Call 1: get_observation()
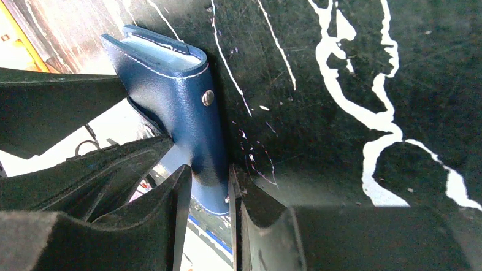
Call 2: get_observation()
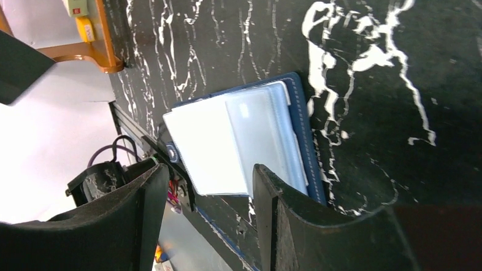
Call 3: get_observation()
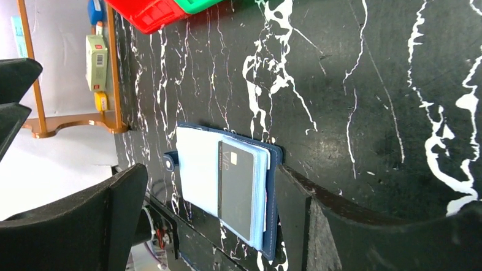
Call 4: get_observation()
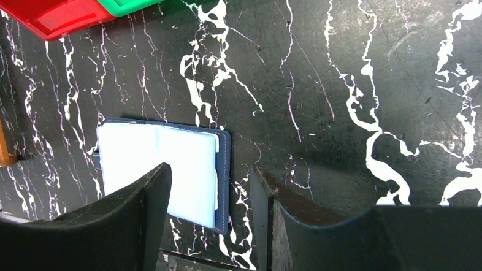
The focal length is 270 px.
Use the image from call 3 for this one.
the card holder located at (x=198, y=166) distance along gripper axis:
86 mm
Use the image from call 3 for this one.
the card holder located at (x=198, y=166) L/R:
left
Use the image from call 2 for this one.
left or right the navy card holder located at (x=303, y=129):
right
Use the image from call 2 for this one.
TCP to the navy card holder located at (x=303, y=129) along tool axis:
31 mm
